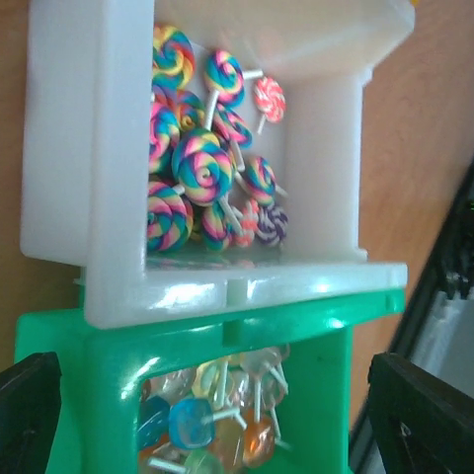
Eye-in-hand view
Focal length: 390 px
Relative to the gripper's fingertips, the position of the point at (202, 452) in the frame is lower.
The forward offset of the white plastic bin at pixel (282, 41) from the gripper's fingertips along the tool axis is 0.131 metres.
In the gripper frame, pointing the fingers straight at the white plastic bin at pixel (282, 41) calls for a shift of 0.032 metres right and 0.080 metres up.
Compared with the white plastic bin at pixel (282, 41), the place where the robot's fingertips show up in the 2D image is lower.
